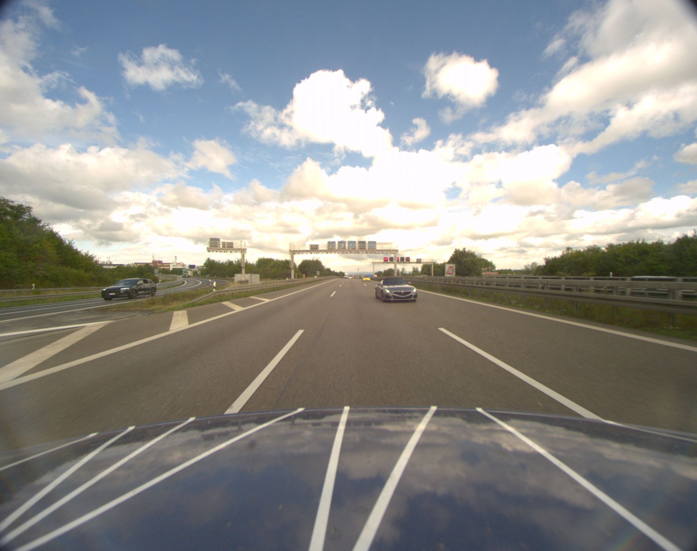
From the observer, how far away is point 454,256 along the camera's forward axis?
8008 centimetres

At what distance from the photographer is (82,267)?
5669cm

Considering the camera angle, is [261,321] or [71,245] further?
[71,245]

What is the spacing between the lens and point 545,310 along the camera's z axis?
10.3 meters

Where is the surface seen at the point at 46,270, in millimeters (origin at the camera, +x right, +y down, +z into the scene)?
(-51817, -852, 43852)

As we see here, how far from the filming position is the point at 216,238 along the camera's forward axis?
42545 millimetres

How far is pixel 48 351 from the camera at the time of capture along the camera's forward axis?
639 centimetres

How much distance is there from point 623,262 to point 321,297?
65221 millimetres

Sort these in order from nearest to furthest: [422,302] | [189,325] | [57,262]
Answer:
[189,325]
[422,302]
[57,262]

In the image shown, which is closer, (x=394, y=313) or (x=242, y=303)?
(x=394, y=313)

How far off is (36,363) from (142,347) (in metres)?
1.81

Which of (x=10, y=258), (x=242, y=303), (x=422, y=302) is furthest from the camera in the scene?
(x=10, y=258)

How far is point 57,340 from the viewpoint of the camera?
7.64 m

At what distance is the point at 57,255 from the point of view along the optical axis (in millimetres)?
49947

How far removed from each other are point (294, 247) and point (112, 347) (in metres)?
41.9

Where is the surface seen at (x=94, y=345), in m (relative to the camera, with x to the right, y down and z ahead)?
(-6.89, 1.88, 6.92)

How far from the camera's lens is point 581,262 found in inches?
2484

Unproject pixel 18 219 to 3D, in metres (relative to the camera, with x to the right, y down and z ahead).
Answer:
(-71.09, -11.98, 55.16)

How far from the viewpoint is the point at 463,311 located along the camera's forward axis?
1085 cm

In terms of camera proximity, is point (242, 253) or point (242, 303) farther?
point (242, 253)

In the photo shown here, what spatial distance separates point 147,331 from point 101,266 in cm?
8269

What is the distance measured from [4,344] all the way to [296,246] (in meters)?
41.4

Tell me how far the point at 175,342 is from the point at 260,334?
85.8 inches
